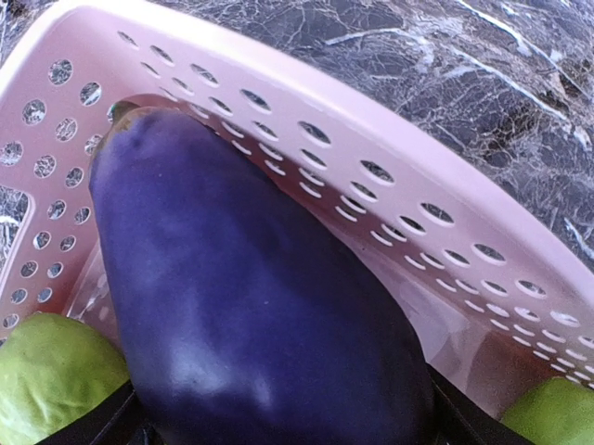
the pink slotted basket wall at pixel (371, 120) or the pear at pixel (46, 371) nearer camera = pink slotted basket wall
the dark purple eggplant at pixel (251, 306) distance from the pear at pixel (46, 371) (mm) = 85
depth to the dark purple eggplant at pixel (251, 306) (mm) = 60
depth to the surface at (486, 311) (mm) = 100
